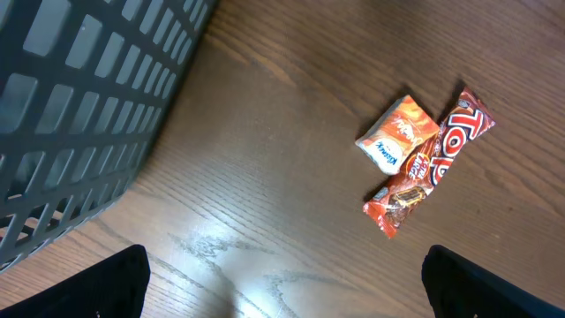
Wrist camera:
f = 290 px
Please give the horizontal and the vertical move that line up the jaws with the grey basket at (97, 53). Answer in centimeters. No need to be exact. 10 centimetres left, then 6 centimetres up
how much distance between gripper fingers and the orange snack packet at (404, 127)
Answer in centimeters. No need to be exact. 25 centimetres
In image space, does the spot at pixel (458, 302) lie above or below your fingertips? below
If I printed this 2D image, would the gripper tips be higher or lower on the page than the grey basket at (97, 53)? lower
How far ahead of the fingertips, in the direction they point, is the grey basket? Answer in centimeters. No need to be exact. 9 centimetres
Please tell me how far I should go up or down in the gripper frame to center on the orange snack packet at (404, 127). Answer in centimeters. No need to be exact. 3 centimetres down
